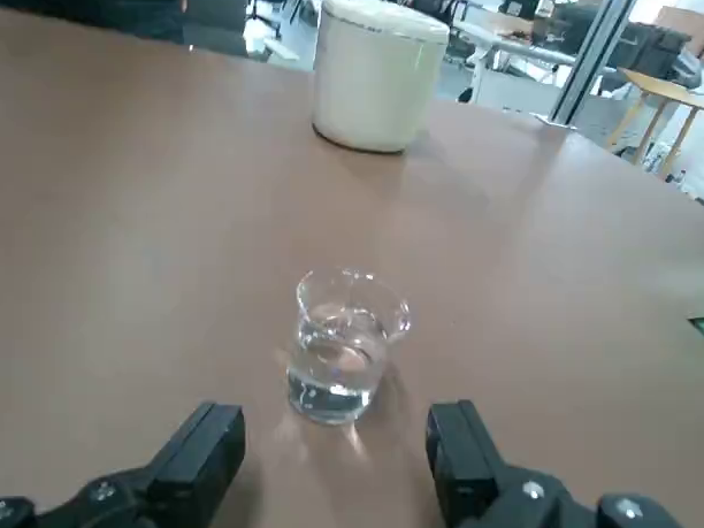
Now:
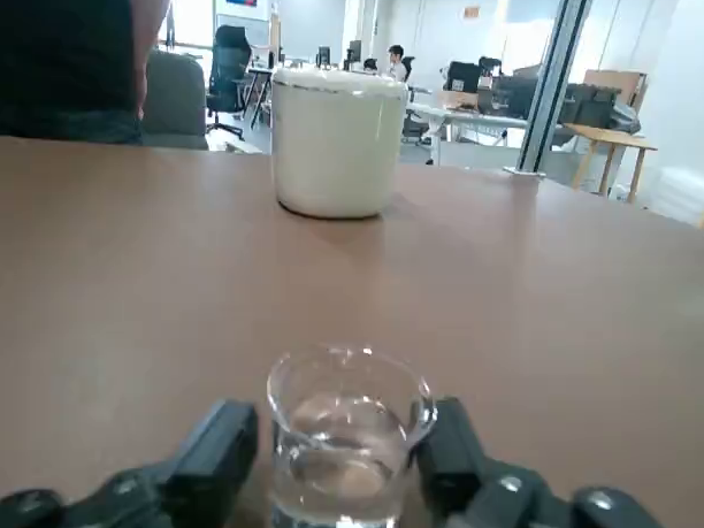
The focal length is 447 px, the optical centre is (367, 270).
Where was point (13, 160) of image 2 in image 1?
[70, 49]
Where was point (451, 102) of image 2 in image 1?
[503, 28]
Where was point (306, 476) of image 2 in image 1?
[316, 351]
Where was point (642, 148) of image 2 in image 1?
[695, 108]
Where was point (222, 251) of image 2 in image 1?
[260, 170]
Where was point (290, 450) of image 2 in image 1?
[306, 336]
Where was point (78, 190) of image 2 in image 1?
[133, 90]
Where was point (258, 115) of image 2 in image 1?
[298, 10]
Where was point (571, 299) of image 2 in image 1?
[556, 257]
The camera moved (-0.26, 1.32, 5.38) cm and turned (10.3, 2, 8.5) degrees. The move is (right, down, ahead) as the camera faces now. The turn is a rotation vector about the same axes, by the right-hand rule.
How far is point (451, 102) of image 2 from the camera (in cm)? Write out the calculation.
Match in image 1: (503, 28)
Lens distortion: small
Corrected for the turn = (503, 28) rotated by (-10.3, -2, -8.5) degrees = (448, 111)
Shift in y = 111 − 102 = 9 px, too small to triangulate
Depth ≈ 263.1 cm
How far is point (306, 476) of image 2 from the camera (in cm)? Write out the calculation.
Match in image 1: (316, 351)
Lens distortion: small
Corrected for the turn = (316, 351) rotated by (-10.3, -2, -8.5) degrees = (316, 446)
Shift in y = 446 − 476 = -30 px
Pixels from centre = 446 − 270 = 176 px
Depth = (focal length × move down − pixels from centre × move ahead) / shift = (447 × 1.32 − 176 × 5.38) / (-30) = (590.04 − 946.88) / (-30) = -356.84 / (-30) = 11.9 cm
